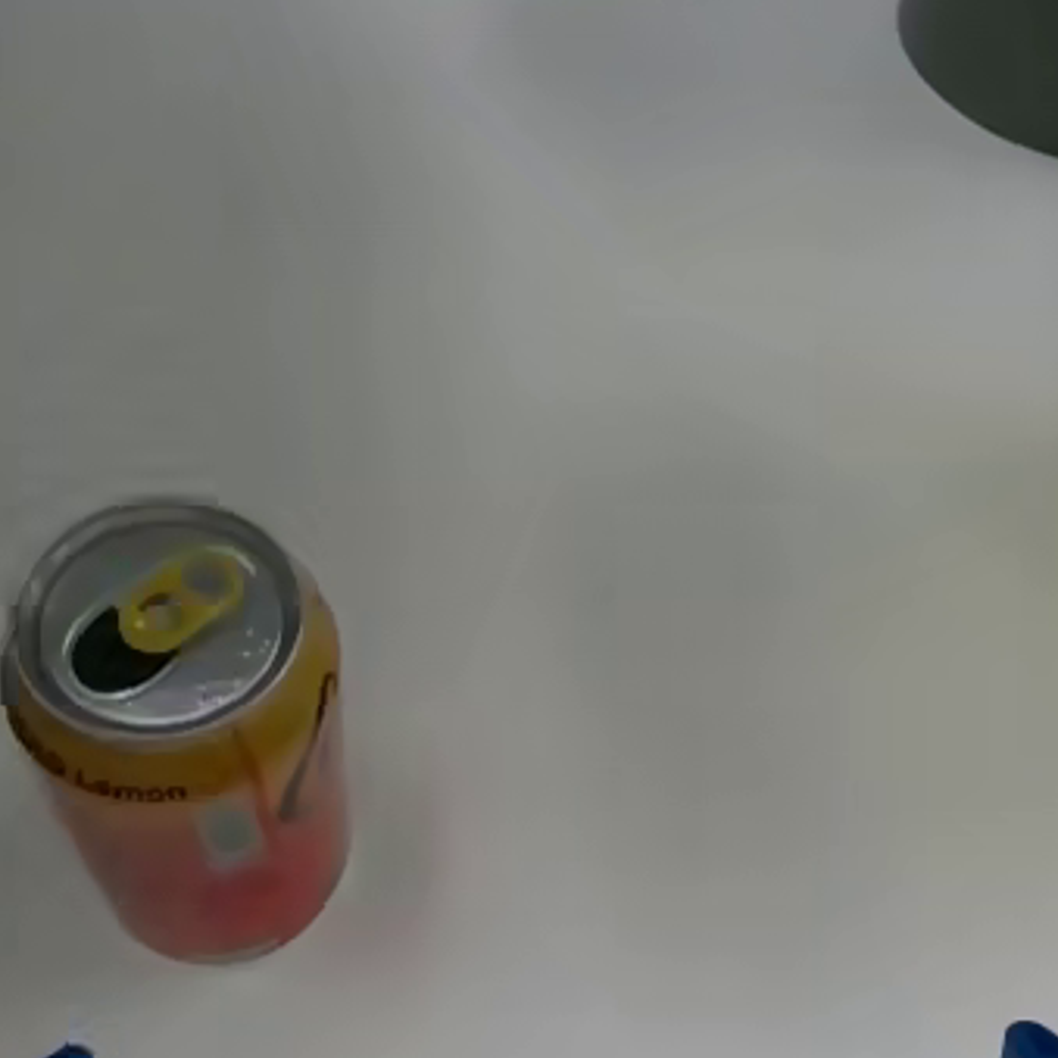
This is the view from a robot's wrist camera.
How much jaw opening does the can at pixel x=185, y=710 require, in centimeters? Best guess: 6.2 cm.
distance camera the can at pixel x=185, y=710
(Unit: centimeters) Its depth is about 22.6 cm.
